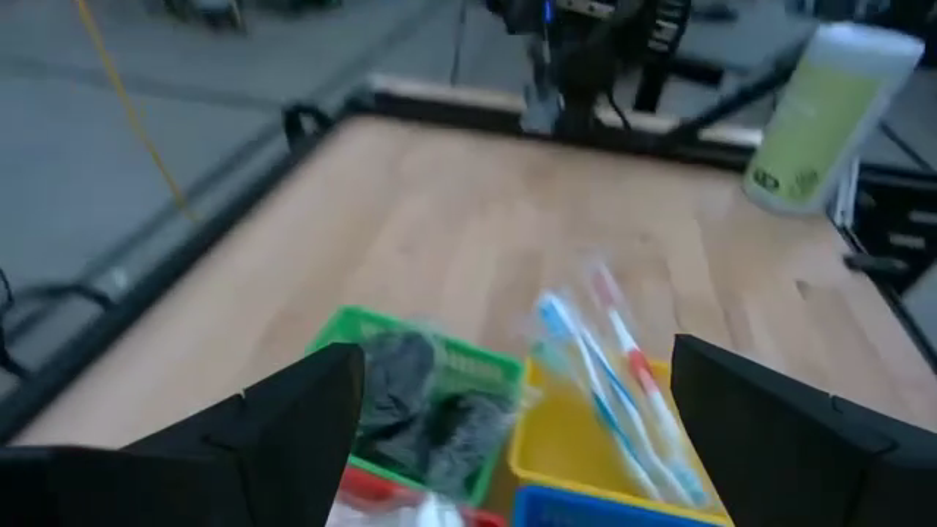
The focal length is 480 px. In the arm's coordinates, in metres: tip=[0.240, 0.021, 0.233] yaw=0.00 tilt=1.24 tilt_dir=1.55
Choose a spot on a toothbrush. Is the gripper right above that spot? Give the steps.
Toothbrush: pixel (554, 316)
Going straight down, the gripper lands: below the image
Gap right in the image: about 0.059 m
Gap up in the image: about 0.169 m
Image right, in the arm's axes = (cos(yaw), sin(yaw)) = (cos(0.00), sin(0.00)) = (1.000, 0.000)
Image up, in the arm's axes = (-sin(yaw), cos(yaw)) = (0.000, 1.000)
Move = gap right * image right + gap up * image up = 0.059 * (1.000, 0.000) + 0.169 * (0.000, 1.000) = (0.059, 0.169) m
New position = tip + move = (0.240, 0.021) + (0.059, 0.169) = (0.299, 0.190) m
Length of the move = sqrt(0.059^2 + 0.169^2) = 0.179 m
Lined up (within 0.02 m)? 0.179 >= 0.02, so no
